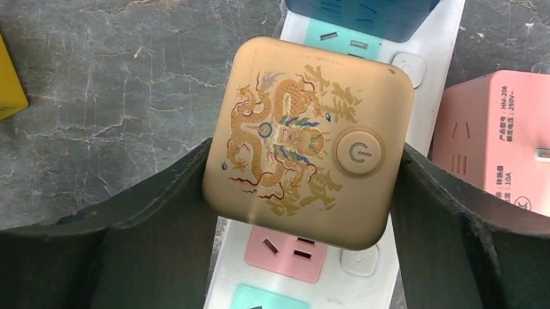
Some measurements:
Which would a tape measure from the camera show a smaller reading for, the white power strip seen at column 345, row 292 or the round button seen at column 358, row 147?
(1) the white power strip
(2) the round button
Answer:
(2) the round button
If the white power strip seen at column 345, row 292 and the round button seen at column 358, row 147 swapped places, would the white power strip seen at column 345, row 292 end up farther from the camera than it is now?
(1) yes
(2) no
Answer:
(2) no
If we keep only the pixel columns to the left of the round button seen at column 358, row 147's center, is the pink adapter seen at column 541, row 134's center kept?
(1) yes
(2) no
Answer:
(2) no
Suppose a caption reads 'the white power strip seen at column 345, row 292 appears on the right side of the pink adapter seen at column 541, row 134'. Is the caption correct?
(1) no
(2) yes
Answer:
(1) no
If the round button seen at column 358, row 147 were nudged toward the picture's centre line, which way would it travel, right or left?
(1) right
(2) left
Answer:
(2) left
